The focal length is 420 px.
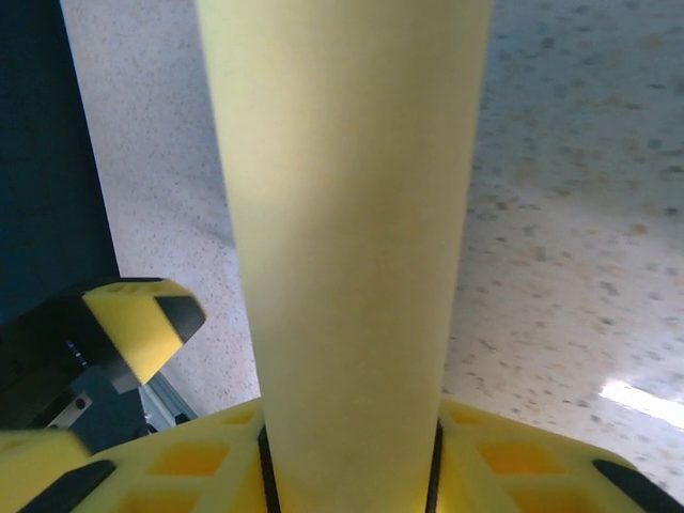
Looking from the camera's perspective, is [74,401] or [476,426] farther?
[74,401]

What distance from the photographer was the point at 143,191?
43.1 cm

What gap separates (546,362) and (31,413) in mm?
222

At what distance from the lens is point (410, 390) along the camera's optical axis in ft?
0.21

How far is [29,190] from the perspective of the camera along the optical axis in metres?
0.54

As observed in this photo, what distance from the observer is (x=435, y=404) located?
71 mm

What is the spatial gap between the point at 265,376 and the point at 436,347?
0.03m

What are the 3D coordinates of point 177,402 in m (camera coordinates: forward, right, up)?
(0.541, -0.215, -0.184)

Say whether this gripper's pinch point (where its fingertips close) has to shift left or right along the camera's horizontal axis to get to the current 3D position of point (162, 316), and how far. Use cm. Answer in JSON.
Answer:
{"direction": "left", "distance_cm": 9.2}

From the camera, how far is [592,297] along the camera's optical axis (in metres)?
0.13

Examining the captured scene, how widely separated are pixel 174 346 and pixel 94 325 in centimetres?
4.3

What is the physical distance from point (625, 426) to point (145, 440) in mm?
139

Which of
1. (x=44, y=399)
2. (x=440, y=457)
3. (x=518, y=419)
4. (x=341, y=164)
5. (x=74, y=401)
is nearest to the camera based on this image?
(x=341, y=164)

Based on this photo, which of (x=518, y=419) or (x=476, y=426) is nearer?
(x=476, y=426)

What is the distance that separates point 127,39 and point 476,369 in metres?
0.39

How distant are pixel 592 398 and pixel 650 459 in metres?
0.02

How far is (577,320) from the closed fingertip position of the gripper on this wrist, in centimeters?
8.6

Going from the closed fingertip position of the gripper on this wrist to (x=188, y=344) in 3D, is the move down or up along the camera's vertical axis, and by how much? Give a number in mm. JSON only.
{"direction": "down", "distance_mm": 55}

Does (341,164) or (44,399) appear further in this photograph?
(44,399)

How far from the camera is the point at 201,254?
35.5cm

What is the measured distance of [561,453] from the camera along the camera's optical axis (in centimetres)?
6.4

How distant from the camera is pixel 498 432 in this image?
0.07 metres

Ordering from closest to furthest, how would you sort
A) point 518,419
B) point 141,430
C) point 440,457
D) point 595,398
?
point 440,457
point 595,398
point 518,419
point 141,430

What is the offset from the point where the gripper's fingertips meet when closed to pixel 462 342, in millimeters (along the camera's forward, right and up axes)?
(78, 47, 1)

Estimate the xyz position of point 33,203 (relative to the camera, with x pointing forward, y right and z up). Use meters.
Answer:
(0.547, -0.410, 0.076)

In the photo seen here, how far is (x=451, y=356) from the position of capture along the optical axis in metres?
0.18

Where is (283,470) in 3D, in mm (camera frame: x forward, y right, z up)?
(75, -11, -38)
